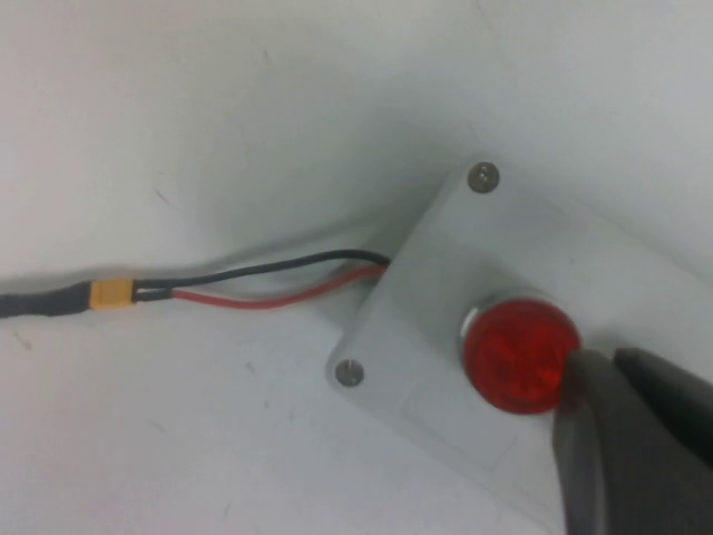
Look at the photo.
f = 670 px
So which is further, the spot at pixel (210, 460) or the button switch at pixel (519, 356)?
spot at pixel (210, 460)
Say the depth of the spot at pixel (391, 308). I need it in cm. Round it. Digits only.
17
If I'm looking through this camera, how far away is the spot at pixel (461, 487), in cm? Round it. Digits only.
24
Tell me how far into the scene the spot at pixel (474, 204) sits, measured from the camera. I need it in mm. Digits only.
163
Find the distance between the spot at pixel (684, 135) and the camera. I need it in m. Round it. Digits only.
0.22
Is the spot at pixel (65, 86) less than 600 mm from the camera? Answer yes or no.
Yes
